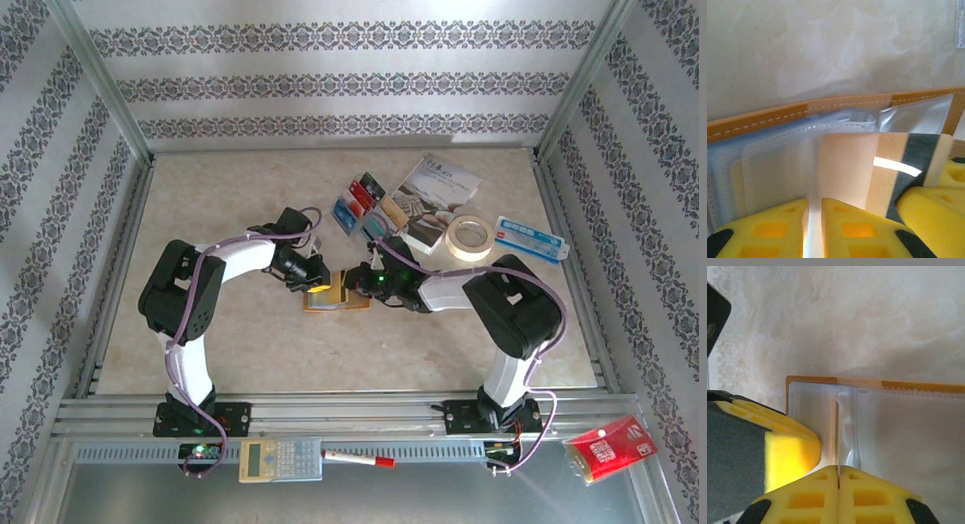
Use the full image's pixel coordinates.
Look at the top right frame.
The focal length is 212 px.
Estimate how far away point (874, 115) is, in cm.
10.2
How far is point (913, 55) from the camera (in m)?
0.11
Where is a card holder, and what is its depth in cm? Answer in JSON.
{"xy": [723, 129], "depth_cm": 6.3}
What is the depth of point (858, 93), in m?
0.10
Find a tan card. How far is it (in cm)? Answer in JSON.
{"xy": [885, 161], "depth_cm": 8.8}
